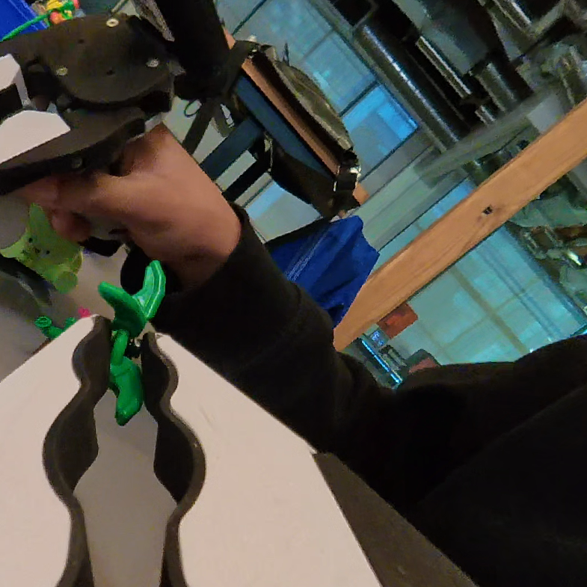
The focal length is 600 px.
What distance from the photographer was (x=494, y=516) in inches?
13.47

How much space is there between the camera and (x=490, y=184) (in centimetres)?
303.9

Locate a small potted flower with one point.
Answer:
[57,324]

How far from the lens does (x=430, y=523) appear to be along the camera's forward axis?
1.188ft

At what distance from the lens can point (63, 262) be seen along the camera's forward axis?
1.239 feet

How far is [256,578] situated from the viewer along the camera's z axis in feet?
0.232

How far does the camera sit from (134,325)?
13.5cm

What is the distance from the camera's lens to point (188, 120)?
147.52 inches
